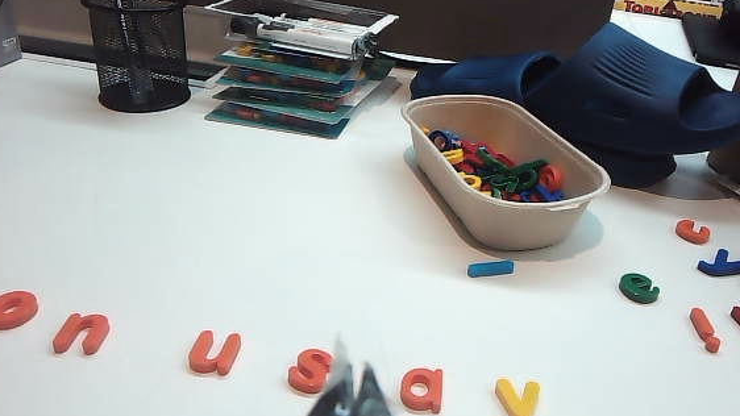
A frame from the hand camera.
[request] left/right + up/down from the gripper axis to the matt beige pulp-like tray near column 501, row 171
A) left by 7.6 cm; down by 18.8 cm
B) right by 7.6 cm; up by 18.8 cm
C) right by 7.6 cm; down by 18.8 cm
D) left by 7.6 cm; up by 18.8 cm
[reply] C
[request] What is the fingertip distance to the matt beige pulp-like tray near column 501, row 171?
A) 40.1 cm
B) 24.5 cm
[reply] A
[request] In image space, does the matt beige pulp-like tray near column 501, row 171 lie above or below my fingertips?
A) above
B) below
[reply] A
